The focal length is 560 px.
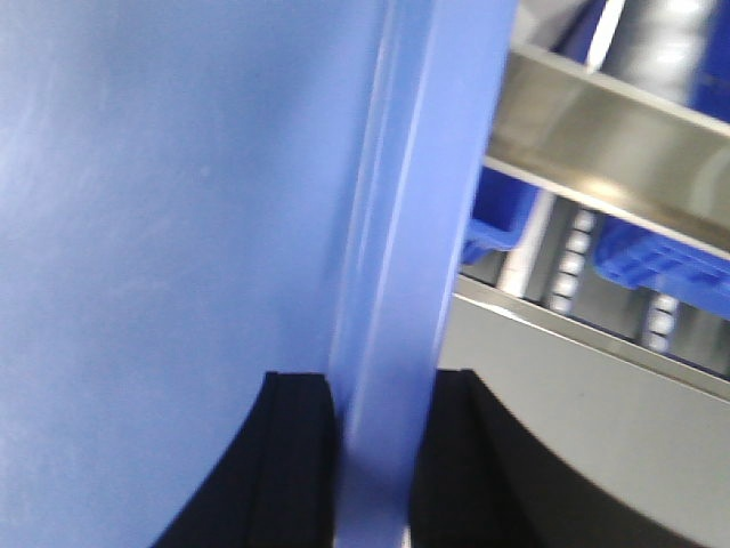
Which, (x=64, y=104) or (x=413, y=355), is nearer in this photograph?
(x=413, y=355)

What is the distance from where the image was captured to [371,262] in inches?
4.33

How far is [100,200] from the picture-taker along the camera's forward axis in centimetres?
16.1

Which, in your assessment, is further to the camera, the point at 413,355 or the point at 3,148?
the point at 3,148

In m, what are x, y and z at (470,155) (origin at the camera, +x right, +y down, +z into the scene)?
(0.019, -0.018, 0.103)

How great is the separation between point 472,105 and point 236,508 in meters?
0.076

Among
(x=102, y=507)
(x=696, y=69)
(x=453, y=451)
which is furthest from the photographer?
(x=696, y=69)

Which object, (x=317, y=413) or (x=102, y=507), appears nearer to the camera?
(x=317, y=413)

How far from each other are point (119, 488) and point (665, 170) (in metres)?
0.219

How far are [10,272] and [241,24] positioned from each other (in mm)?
99

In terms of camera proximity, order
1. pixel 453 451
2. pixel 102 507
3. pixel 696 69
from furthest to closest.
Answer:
pixel 696 69 > pixel 102 507 > pixel 453 451

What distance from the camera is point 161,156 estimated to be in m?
0.162

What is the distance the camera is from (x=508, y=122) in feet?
0.680

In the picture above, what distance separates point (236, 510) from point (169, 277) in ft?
0.329

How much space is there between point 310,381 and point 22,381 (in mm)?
102

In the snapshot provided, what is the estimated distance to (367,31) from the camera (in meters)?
0.168

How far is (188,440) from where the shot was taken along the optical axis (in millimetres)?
159

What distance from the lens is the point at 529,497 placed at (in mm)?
70

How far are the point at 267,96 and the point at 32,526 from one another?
137 mm

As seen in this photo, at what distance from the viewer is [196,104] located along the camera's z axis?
167 millimetres

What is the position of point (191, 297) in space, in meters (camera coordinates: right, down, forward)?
(-0.049, 0.012, 0.159)

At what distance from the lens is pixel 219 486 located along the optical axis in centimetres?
7.6

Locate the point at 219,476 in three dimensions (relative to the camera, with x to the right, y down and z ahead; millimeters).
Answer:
(-20, 31, 79)
